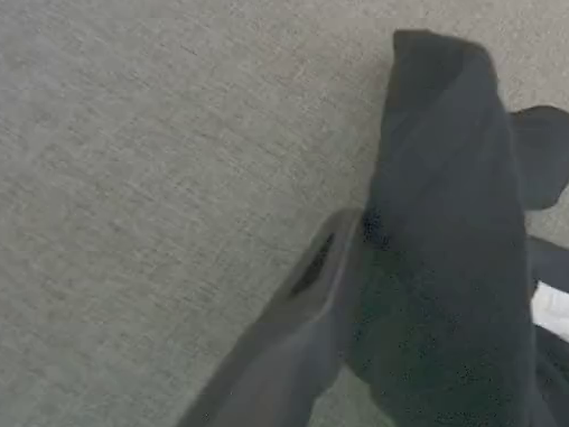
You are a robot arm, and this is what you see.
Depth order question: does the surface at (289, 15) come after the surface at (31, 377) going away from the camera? yep
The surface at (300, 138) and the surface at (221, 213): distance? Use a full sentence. Going straight from the surface at (300, 138) to the surface at (221, 213) covers 3.7 cm.
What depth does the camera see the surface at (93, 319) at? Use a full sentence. Measured from the camera, the surface at (93, 319) is 17.0 cm away.
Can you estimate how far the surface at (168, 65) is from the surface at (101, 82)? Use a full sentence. The segment joining the surface at (101, 82) and the surface at (168, 65) has a length of 2.1 cm.
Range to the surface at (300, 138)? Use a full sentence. From where the picture was taken, the surface at (300, 138) is about 19.6 cm away.
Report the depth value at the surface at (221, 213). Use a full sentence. The range from the camera to the surface at (221, 213) is 18.4 cm.
